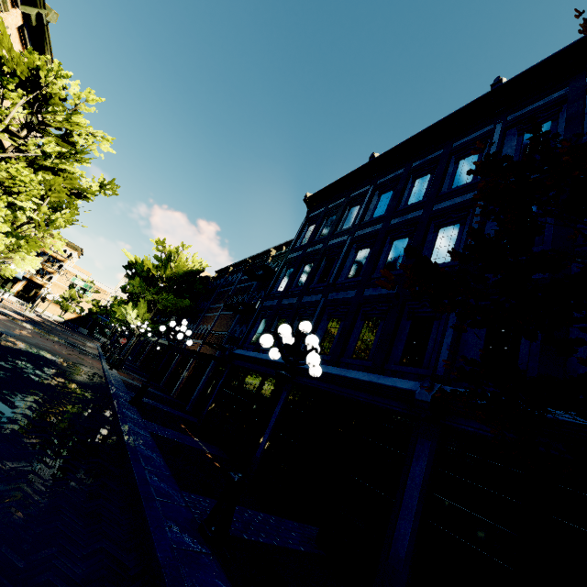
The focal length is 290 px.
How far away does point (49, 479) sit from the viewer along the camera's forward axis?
4.20m

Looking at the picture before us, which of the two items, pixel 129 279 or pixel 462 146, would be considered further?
pixel 129 279

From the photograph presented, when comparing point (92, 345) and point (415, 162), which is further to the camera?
point (92, 345)

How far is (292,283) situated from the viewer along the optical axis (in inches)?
552

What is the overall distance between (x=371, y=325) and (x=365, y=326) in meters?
0.19

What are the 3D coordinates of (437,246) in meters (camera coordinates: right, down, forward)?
(4.13, -1.36, 8.44)

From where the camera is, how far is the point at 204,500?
5.61 meters

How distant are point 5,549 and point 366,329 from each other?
306 inches

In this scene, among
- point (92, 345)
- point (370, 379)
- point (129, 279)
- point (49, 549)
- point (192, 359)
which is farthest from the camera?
point (92, 345)

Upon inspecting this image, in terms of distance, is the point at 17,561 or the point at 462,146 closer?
the point at 17,561

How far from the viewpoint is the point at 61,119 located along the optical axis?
13594 millimetres

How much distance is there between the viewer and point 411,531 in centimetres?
494

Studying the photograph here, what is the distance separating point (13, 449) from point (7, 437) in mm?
490

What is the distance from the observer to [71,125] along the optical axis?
1374 cm

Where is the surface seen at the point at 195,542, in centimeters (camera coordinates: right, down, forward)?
(-136, 346, 407)

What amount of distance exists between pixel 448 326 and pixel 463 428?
2219 mm

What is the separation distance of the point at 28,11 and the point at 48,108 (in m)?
5.52

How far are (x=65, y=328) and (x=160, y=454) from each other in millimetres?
44209

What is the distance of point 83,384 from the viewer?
36.9ft

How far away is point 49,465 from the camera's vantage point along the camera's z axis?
454cm

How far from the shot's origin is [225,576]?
144 inches

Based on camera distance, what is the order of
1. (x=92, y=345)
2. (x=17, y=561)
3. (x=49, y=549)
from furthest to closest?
(x=92, y=345) > (x=49, y=549) > (x=17, y=561)

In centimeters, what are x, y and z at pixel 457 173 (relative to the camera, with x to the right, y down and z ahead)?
(533, -390, 956)
